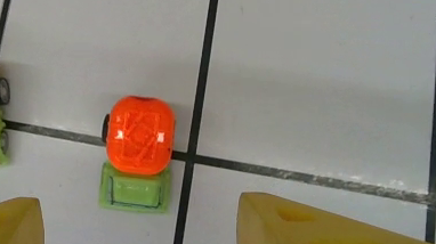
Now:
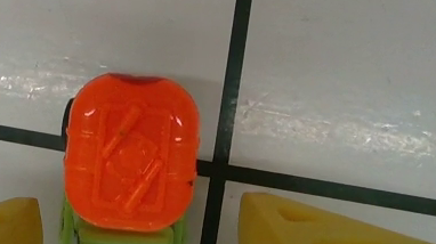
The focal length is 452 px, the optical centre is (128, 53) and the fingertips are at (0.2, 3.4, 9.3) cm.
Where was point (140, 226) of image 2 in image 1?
[144, 170]
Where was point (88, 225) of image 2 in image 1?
[117, 171]
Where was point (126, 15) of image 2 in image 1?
[137, 68]
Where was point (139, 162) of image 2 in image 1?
[143, 138]
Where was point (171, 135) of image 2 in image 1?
[160, 125]
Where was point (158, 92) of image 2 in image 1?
[154, 105]
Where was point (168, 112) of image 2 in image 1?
[158, 114]
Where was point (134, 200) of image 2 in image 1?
[141, 156]
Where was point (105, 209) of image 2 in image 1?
[127, 161]
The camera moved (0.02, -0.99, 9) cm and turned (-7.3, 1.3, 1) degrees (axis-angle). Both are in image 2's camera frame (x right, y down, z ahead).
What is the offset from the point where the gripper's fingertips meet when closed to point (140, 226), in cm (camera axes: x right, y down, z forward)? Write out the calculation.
Same point in image 1: (144, 170)
Lens distortion: small
Corrected for the turn = (144, 170) rotated by (7.3, -1.3, -1) degrees = (135, 110)
Parallax in y = 110 − 226 = -116 px
Pixels from centre = 110 − 53 = 57 px
Depth = (focal length × move down − pixels from centre × move ahead) / parallax = (452 × (-0.99) − 57 × 9) / (-116) = (-447.48 − 513) / (-116) = -960.48 / (-116) = 8.3 cm
Right of the camera = (x − centre x) × depth / focal length = (140 − 128) × 8.3 / 452 = 0.2 cm
Down from the camera = (y − centre y) × depth / focal length = (226 − 53) × 8.3 / 452 = 3.2 cm
From the fingertips = (right, down, depth) − fingertips = (0.2, 3.2, 8.3) − (0.2, 3.4, 9.3) = (0.0, -0.2, -1.0) cm
If I closed now, would that point be between the fingertips? yes
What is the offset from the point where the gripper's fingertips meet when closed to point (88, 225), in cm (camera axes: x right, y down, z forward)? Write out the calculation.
Same point in image 1: (117, 171)
Lens distortion: small
Corrected for the turn = (117, 171) rotated by (7.3, -1.3, -1) degrees = (109, 111)
Parallax in y = 111 − 225 = -114 px
Pixels from centre = 111 − 53 = 58 px
Depth = (focal length × move down − pixels from centre × move ahead) / parallax = (452 × (-0.99) − 58 × 9) / (-114) = (-447.48 − 522) / (-114) = -969.48 / (-114) = 8.5 cm
Right of the camera = (x − centre x) × depth / focal length = (88 − 128) × 8.5 / 452 = -0.8 cm
Down from the camera = (y − centre y) × depth / focal length = (225 − 53) × 8.5 / 452 = 3.2 cm
From the fingertips = (right, down, depth) − fingertips = (-0.8, 3.2, 8.5) − (0.2, 3.4, 9.3) = (-1.0, -0.2, -0.8) cm
If I closed now, would that point be between the fingertips? yes
